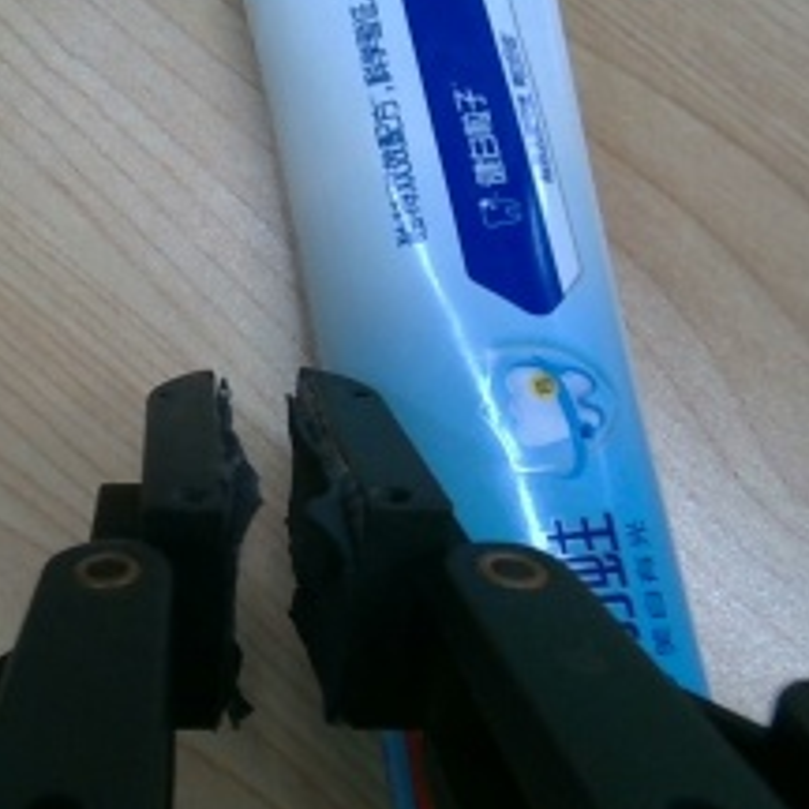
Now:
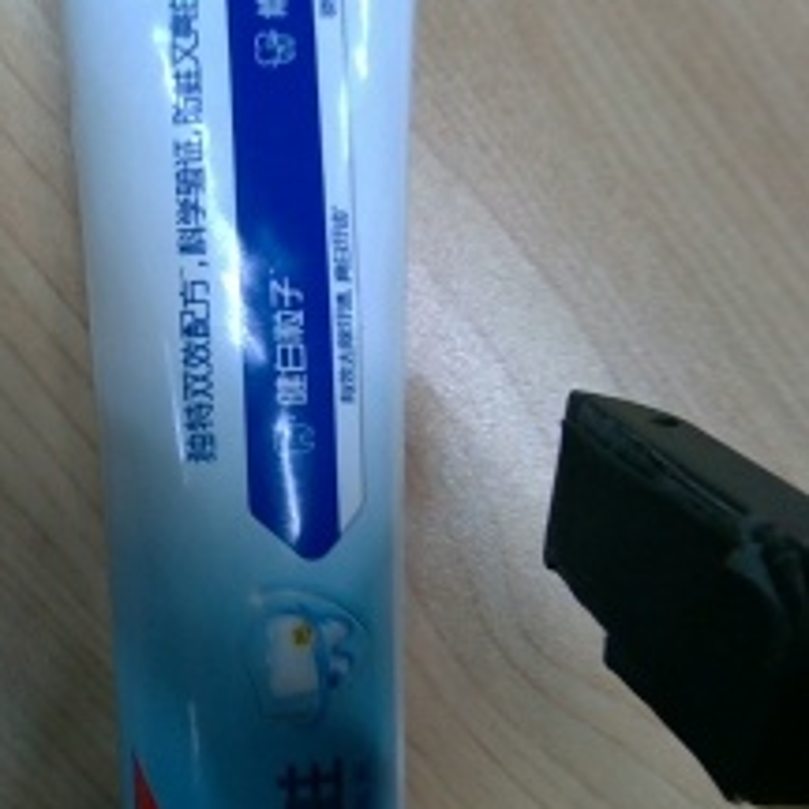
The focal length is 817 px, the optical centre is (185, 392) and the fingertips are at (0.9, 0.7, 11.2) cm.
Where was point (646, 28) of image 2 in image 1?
out of view
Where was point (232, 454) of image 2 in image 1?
[443, 231]
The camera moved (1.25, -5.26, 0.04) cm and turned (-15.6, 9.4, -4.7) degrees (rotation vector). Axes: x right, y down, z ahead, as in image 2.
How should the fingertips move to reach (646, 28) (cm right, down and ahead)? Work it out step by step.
In image 1: out of view, so can't triangulate
Estimated depth ≈ 12.4 cm
Right of the camera = (x − centre x) × depth ÷ focal length = (646 − 185) × 12.4 ÷ 817 = 7.0 cm
Down from the camera = (y − centre y) × depth ÷ focal length = (28 − 392) × 12.4 ÷ 817 = -5.5 cm
Offset = (right, down, depth) − fingertips = (7.0, -5.5, 12.4) − (0.9, 0.7, 11.2) = (6.1, -6.2, 1.2) cm
Between the fingers? no
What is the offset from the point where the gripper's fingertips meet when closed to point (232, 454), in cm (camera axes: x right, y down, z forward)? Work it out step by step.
In image 1: (443, 231)
Lens distortion: small
With the camera's turn undone = (443, 231) rotated by (15.6, -9.4, 4.7) degrees = (340, 11)
Shift in y = 11 − 454 = -443 px
Pixels from centre = 11 − 392 = -381 px
Depth = (focal length × move down − pixels from centre × move ahead) ÷ shift = (817 × (-5.26) − (-381) × 0.04) ÷ (-443) = (-4297.42 − (-15.24)) ÷ (-443) = -4282.18 ÷ (-443) = 9.7 cm
Right of the camera = (x − centre x) × depth ÷ focal length = (232 − 185) × 9.7 ÷ 817 = 0.6 cm
Down from the camera = (y − centre y) × depth ÷ focal length = (454 − 392) × 9.7 ÷ 817 = 0.7 cm
Offset = (right, down, depth) − fingertips = (0.6, 0.7, 9.7) − (0.9, 0.7, 11.2) = (-0.3, 0.0, -1.5) cm
Between the fingers? yes
